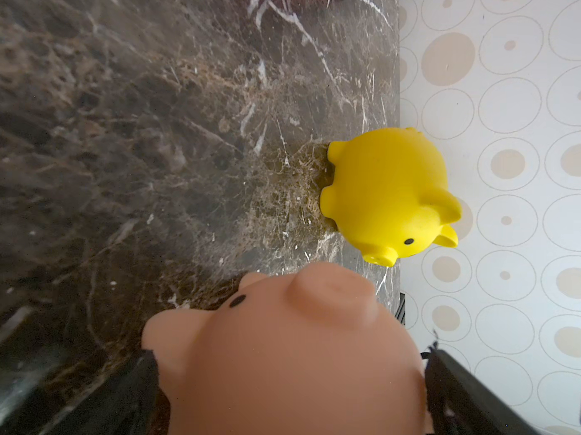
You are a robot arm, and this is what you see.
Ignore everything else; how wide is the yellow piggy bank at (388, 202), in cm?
10.4 cm
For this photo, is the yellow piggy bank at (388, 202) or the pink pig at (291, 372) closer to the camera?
the pink pig
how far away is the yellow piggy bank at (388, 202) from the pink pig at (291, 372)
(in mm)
169 mm
